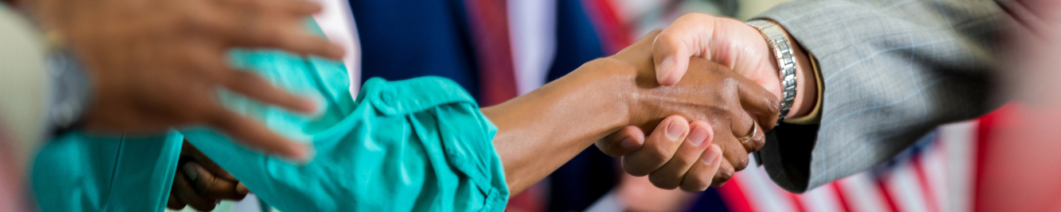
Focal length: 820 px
Measured from the camera, the silver wristwatch located at [782, 62] is 21.6 inches away.
